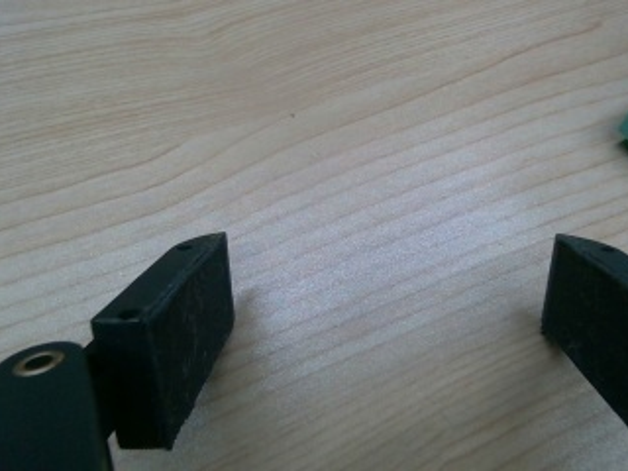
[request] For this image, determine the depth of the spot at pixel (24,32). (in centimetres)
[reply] 16.4
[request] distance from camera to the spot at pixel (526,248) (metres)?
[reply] 0.109
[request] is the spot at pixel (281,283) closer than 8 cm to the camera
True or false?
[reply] false
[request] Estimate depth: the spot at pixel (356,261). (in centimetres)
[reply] 11.1
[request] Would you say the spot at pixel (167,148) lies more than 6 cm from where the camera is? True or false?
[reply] true
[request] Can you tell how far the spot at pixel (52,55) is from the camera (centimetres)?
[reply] 15.7
